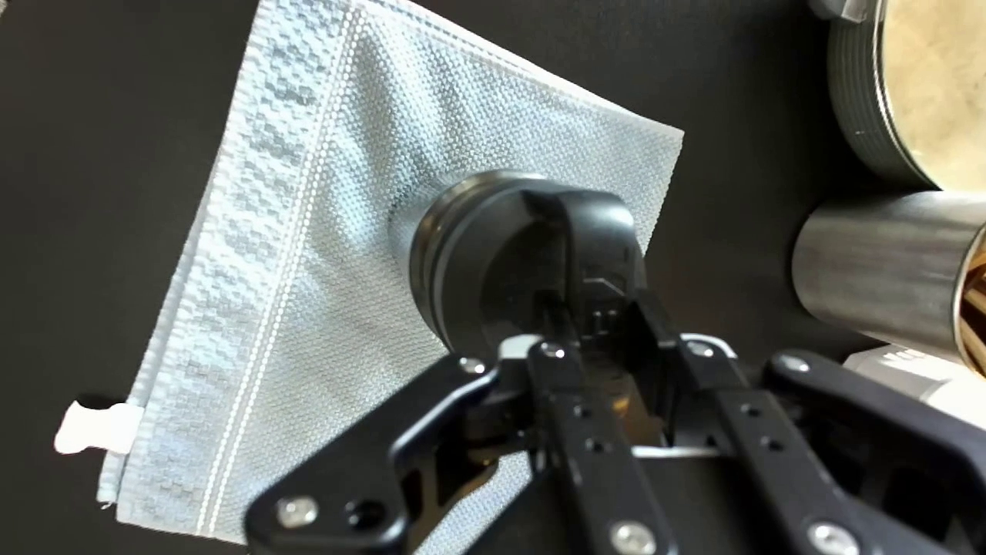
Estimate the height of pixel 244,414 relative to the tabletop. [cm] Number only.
0.0

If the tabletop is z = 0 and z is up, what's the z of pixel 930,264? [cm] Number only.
12.3

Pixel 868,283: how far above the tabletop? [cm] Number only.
7.6

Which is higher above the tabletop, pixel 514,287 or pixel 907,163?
pixel 514,287

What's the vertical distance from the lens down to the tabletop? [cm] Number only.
43.2

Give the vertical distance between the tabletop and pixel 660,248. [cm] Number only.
0.0

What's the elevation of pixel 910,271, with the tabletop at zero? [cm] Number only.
11.0

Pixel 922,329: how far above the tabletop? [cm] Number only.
12.1

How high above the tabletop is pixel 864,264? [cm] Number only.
6.9

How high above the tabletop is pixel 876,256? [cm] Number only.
7.8

